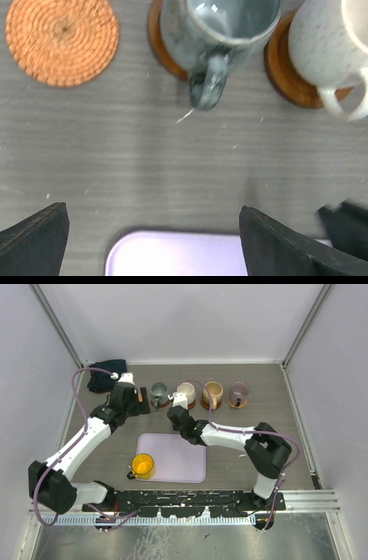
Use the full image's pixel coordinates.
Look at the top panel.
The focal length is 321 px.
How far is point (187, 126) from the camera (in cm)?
33.0
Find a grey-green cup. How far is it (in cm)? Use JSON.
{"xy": [223, 15], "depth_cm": 28.7}
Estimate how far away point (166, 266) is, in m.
0.324
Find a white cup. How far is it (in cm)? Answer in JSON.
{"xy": [349, 32], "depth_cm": 24.9}
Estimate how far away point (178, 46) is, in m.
0.264
